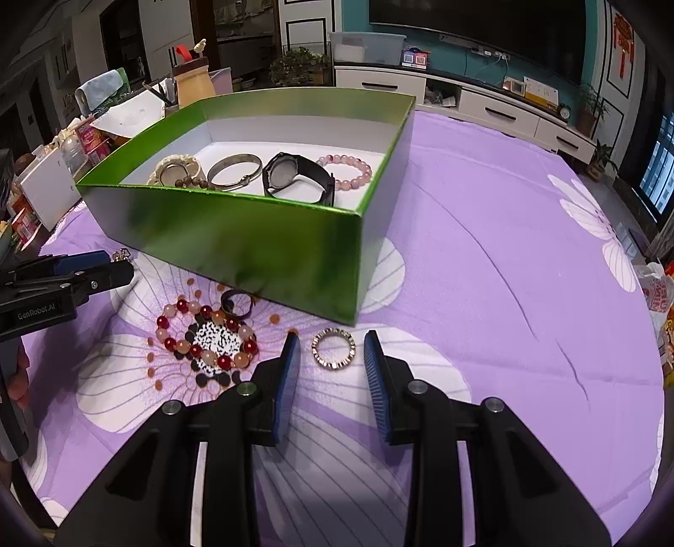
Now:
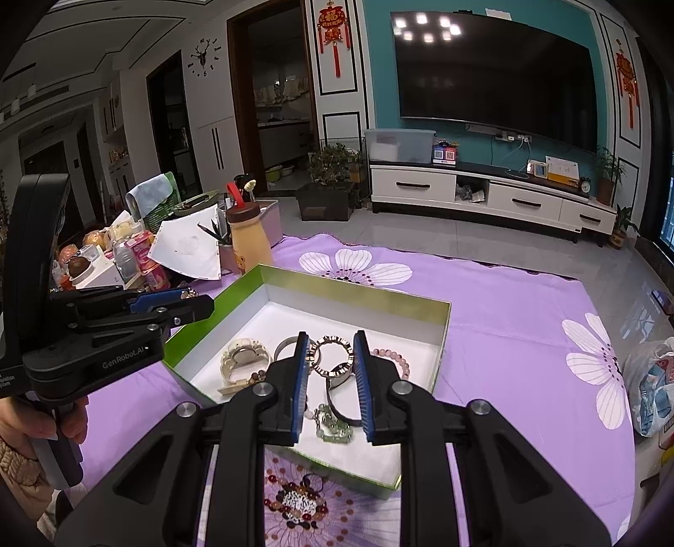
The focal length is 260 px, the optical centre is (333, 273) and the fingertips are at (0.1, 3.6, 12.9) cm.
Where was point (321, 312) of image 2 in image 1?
[270, 136]
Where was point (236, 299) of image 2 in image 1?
[171, 134]
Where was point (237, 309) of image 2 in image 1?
[171, 144]
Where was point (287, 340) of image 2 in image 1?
[227, 158]
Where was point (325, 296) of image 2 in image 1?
[273, 113]
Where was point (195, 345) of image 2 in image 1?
[123, 179]
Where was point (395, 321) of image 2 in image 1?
[352, 129]
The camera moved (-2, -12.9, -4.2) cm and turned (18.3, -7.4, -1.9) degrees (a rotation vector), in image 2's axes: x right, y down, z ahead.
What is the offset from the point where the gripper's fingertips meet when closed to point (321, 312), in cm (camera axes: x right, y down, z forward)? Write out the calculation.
Same point in image 1: (270, 136)
Lens distortion: too large to triangulate
Estimated depth: about 36.6 cm
Right of the camera = (x - centre x) * depth / focal length = (321 - 333) * 36.6 / 260 = -1.7 cm
Down from the camera = (y - centre y) * depth / focal length = (312 - 273) * 36.6 / 260 = 5.5 cm
Offset = (right, down, depth) - fingertips = (-1.7, 5.5, 36.6) - (0.1, 3.6, 12.9) = (-1.8, 1.9, 23.7) cm
Between the fingers? no
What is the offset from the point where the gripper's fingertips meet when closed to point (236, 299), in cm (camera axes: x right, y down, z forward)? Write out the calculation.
Same point in image 1: (171, 134)
Lens distortion: too large to triangulate
Estimated depth: about 34.8 cm
Right of the camera: about -13.7 cm
Down from the camera: about 3.7 cm
Offset = (right, down, depth) - fingertips = (-13.7, 3.7, 34.8) - (0.1, 3.6, 12.9) = (-13.8, 0.1, 21.9) cm
Between the fingers? no
